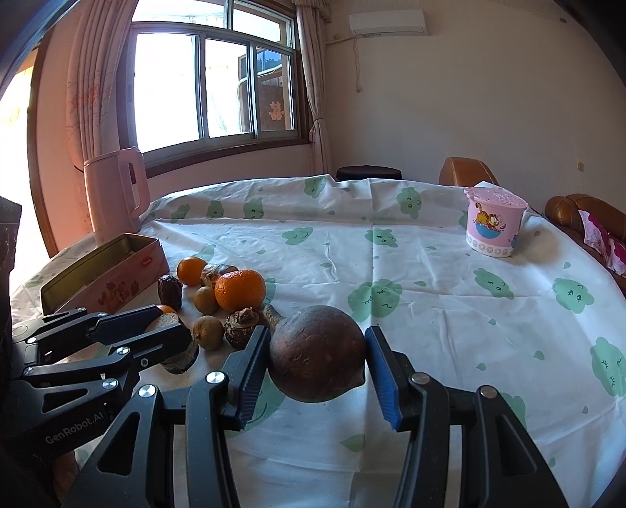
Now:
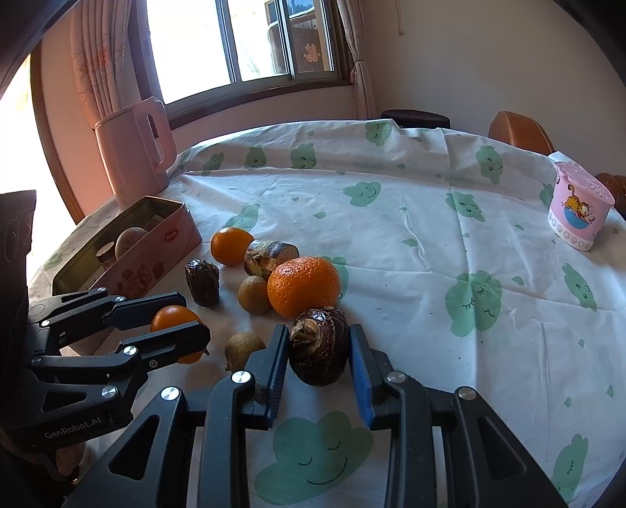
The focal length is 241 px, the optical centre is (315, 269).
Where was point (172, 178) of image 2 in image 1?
[144, 223]
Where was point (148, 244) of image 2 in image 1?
[126, 266]
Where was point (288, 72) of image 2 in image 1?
[251, 131]
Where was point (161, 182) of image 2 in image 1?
[135, 226]
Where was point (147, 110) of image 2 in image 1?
[129, 158]
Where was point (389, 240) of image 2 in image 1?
[310, 265]
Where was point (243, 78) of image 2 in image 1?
[211, 135]
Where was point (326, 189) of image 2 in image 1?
[268, 233]
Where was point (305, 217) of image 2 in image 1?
[249, 253]
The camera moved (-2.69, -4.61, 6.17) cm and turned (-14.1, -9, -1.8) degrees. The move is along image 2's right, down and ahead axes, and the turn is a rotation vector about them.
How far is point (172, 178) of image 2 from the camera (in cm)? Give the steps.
Match in image 1: (144, 223)
Lens distortion: too large to triangulate
Depth by eye ≈ 44.7 cm
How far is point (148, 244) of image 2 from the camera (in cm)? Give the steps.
Match in image 1: (126, 266)
Lens distortion: too large to triangulate
Depth by eye ≈ 19.0 cm
